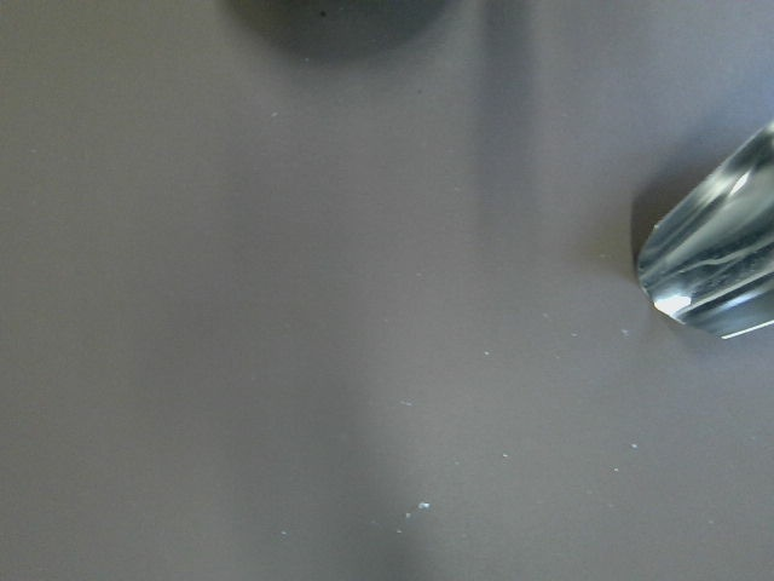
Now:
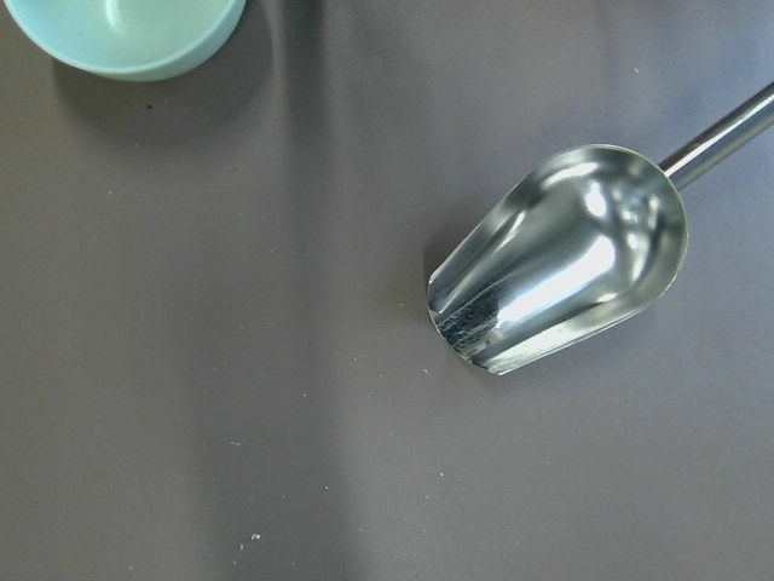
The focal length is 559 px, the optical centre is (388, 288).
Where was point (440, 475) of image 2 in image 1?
[633, 448]
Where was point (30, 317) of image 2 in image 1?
[182, 253]
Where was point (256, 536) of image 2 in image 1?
[425, 505]
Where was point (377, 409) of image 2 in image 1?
[568, 373]
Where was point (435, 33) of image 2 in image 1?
out of view
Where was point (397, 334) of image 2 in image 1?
[595, 290]
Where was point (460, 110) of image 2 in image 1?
[684, 32]
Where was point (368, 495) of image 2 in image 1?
[551, 467]
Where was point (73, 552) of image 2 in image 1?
[223, 513]
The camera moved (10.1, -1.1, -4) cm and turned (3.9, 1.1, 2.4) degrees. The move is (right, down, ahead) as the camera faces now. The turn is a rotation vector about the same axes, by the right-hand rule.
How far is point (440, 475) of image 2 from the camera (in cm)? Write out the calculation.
Match in image 1: (633, 448)
Lens distortion: small
Corrected for the turn = (633, 448) rotated by (-3.9, -1.1, -2.4) degrees = (633, 478)
Disparity in x = 633 - 440 = 193 px
Pixels from centre = 633 - 388 = 245 px
Depth = (focal length * move right - pixels from centre * move ahead) / disparity = (559 * 10.1 - 245 * (-4)) / 193 = (5645.9 - (-980)) / 193 = 6625.9 / 193 = 34.3 cm
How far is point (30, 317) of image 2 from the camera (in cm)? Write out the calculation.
Match in image 1: (182, 253)
Lens distortion: small
Corrected for the turn = (182, 253) rotated by (-3.9, -1.1, -2.4) degrees = (170, 300)
Disparity in x = 170 - 30 = 140 px
Pixels from centre = 170 - 388 = -218 px
Depth = (focal length * move right - pixels from centre * move ahead) / disparity = (559 * 10.1 - (-218) * (-4)) / 140 = (5645.9 - 872) / 140 = 4773.9 / 140 = 34.1 cm
